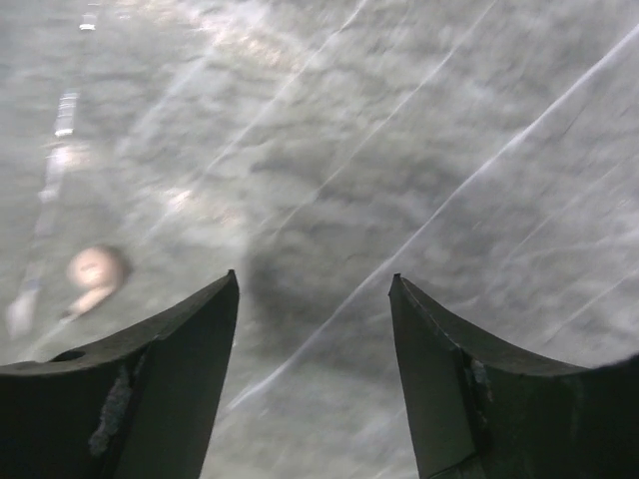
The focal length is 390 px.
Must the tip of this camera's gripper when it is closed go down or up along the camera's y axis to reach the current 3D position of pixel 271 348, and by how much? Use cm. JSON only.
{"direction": "down", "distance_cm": 3.0}

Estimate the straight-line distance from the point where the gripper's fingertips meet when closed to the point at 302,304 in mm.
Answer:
19

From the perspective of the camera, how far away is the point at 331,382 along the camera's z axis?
0.569 feet

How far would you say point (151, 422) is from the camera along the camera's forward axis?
79 mm

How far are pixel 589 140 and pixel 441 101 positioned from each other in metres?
0.059

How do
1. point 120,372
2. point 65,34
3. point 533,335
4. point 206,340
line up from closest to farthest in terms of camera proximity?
point 120,372
point 206,340
point 65,34
point 533,335

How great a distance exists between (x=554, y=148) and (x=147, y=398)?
15.5 cm

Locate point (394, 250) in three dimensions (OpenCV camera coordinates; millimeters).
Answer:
(27, 6, 158)

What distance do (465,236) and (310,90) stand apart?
8.2 centimetres

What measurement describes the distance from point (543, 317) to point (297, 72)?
141 mm

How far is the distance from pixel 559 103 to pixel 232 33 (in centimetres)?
12.2

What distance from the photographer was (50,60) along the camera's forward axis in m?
0.142

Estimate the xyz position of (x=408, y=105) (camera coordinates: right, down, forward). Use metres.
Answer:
(0.030, -0.049, 0.145)

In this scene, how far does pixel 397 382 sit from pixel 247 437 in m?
0.075

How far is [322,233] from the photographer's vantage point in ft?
0.514

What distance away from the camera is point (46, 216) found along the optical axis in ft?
0.513

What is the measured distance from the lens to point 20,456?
0.051 m

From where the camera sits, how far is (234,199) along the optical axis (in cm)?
15.4

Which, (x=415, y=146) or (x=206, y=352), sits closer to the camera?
(x=206, y=352)

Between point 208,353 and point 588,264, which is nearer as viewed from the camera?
point 208,353

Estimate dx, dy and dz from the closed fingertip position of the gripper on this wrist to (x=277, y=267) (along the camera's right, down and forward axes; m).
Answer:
(-0.015, -0.006, 0.011)

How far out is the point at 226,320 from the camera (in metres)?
0.133

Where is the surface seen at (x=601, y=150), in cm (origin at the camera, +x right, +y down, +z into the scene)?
(10.4, -3.3, 14.7)

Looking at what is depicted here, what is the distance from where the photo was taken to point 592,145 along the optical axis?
14.7 cm

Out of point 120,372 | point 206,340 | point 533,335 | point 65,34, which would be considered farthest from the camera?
point 533,335

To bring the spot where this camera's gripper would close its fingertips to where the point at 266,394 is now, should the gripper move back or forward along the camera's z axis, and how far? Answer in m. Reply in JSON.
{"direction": "forward", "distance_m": 0.026}

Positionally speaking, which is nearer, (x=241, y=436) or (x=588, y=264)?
(x=588, y=264)
